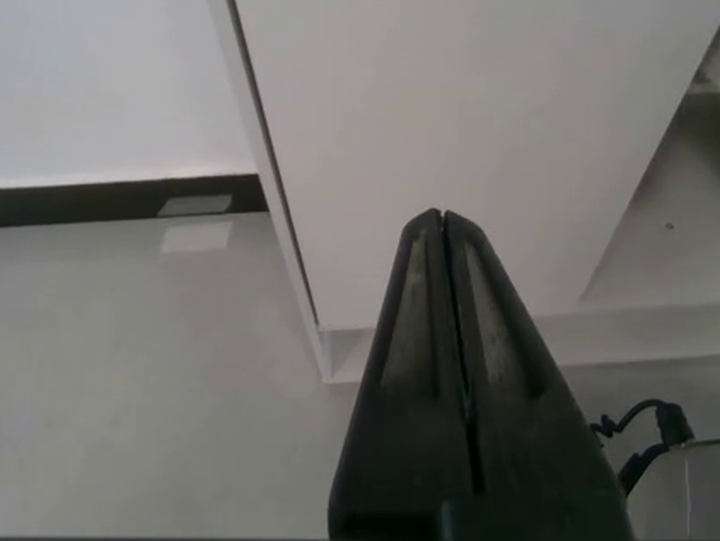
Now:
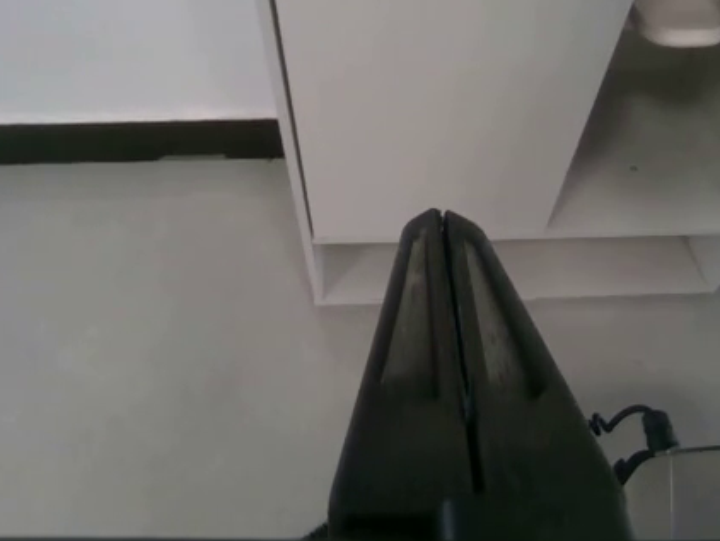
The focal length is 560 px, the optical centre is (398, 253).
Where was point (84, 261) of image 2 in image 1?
[73, 339]
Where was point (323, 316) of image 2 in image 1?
[332, 395]
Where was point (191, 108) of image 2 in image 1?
[185, 164]
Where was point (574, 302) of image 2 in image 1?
[607, 371]
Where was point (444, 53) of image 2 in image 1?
[464, 141]
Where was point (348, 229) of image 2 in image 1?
[358, 314]
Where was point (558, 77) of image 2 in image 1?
[597, 159]
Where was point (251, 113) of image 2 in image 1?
[243, 167]
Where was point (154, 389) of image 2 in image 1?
[149, 487]
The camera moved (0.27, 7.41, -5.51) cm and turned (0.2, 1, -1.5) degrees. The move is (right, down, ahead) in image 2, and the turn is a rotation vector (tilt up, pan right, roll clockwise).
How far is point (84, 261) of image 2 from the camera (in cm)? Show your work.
Match in image 1: (73, 339)
Lens distortion: small
With the camera's turn undone = (73, 339) rotated by (-0.2, -1, 1.5) degrees = (57, 333)
Disparity in y = 333 - 261 = 72 px
Pixels from centre = 333 - 253 = 80 px
Depth = (focal length × move down - pixels from centre × move ahead) / disparity = (560 × 7.41 - 80 × (-5.51)) / 72 = (4149.6 - (-440.8)) / 72 = 4590.4 / 72 = 63.8 cm
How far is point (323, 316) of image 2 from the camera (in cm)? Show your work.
Match in image 1: (332, 395)
Lens distortion: small
With the camera's turn undone = (332, 395) rotated by (-0.2, -1, 1.5) degrees = (318, 395)
Disparity in y = 395 - 316 = 79 px
Pixels from centre = 395 - 253 = 142 px
Depth = (focal length × move down - pixels from centre × move ahead) / disparity = (560 × 7.41 - 142 × (-5.51)) / 79 = (4149.6 - (-782.42)) / 79 = 4932.02 / 79 = 62.4 cm
